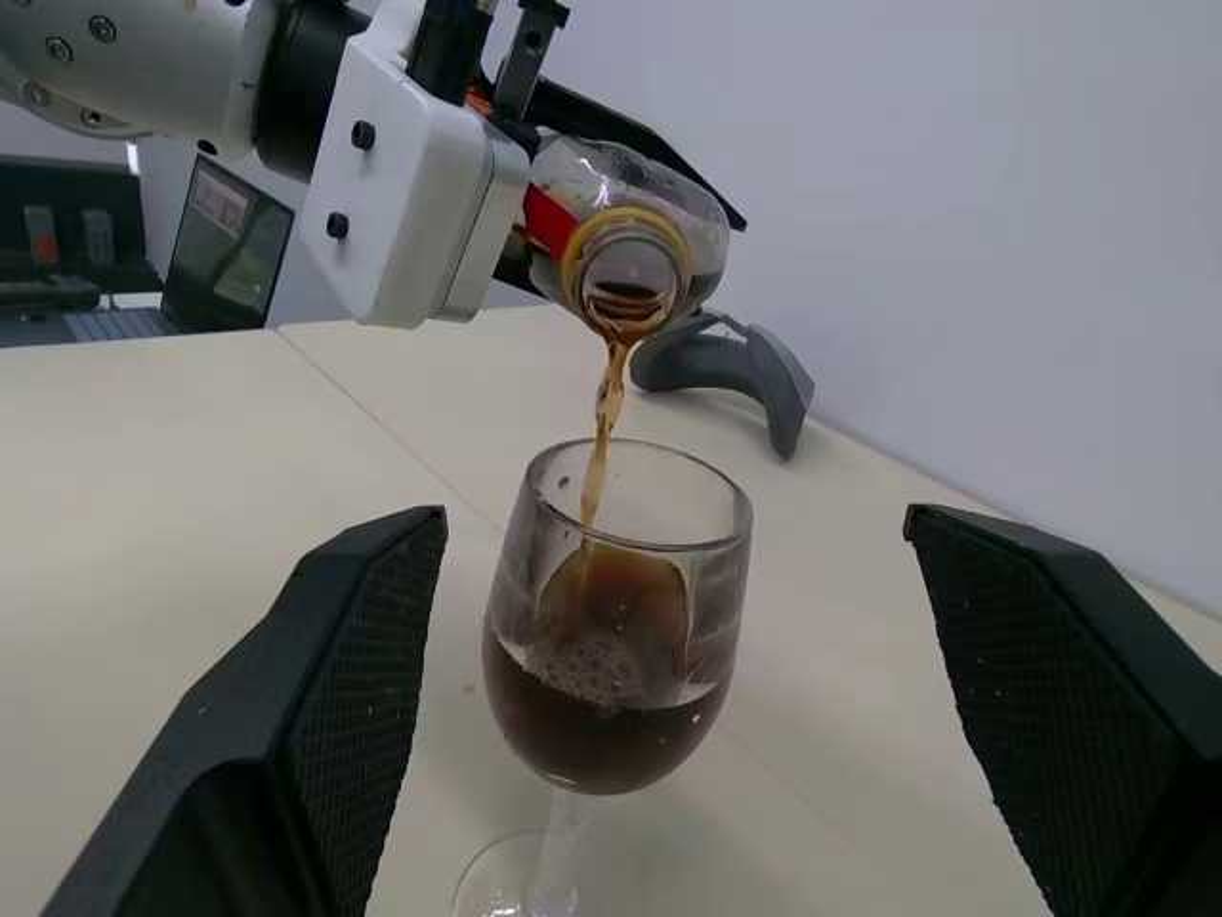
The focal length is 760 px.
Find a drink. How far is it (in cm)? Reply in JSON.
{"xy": [608, 688], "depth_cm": 16.7}
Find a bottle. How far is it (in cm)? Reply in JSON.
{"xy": [631, 239], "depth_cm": 16.1}
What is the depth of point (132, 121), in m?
0.18
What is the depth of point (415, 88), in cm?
13.8
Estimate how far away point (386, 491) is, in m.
0.47
